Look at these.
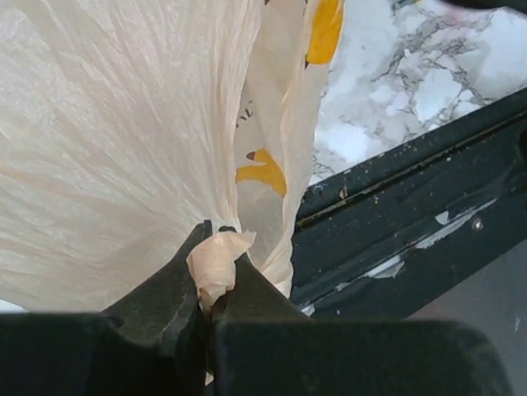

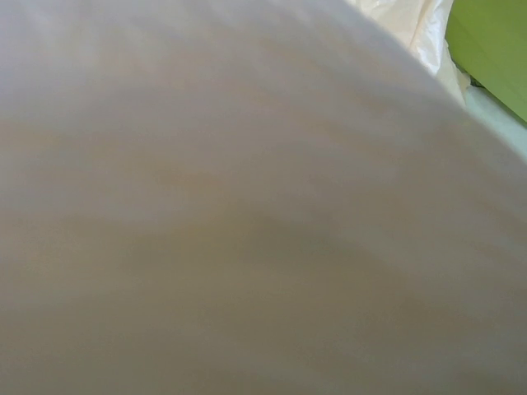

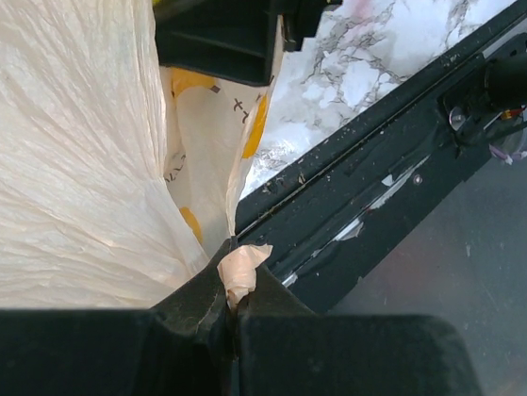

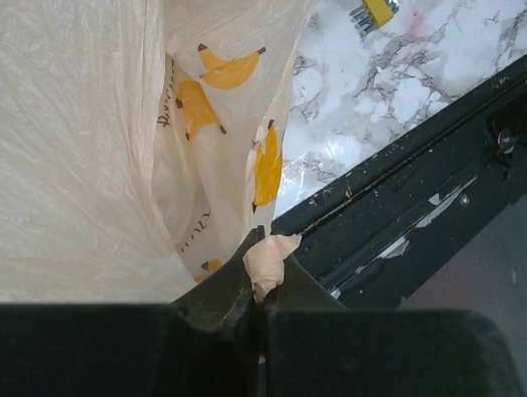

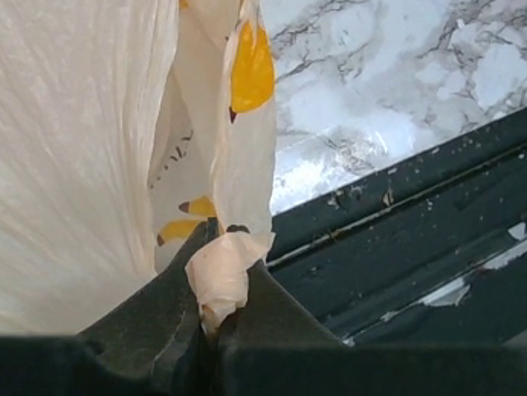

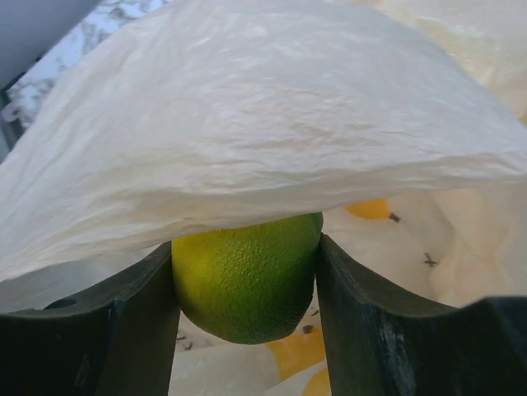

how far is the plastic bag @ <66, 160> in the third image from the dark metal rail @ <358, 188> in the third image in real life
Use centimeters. about 29.0 centimeters
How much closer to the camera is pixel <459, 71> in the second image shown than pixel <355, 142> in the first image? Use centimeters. 20.3 centimeters
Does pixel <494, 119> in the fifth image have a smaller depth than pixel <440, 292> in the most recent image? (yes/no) no
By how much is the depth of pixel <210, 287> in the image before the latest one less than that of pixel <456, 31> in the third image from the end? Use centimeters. 33.1 centimeters
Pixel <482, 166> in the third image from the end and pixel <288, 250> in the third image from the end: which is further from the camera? pixel <482, 166> in the third image from the end
